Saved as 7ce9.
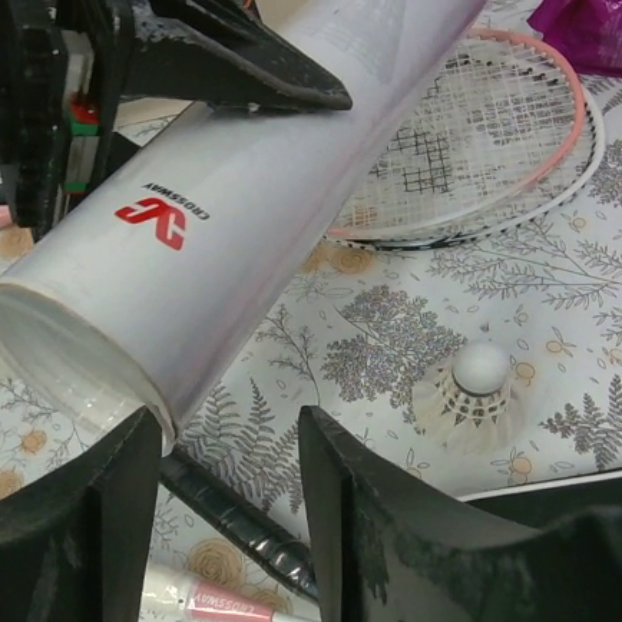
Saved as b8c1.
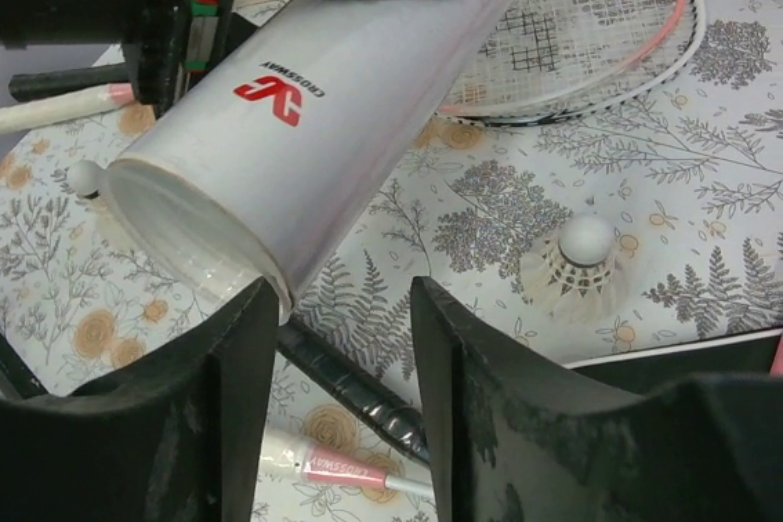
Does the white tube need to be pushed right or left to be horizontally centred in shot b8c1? Right
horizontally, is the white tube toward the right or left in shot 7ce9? Left
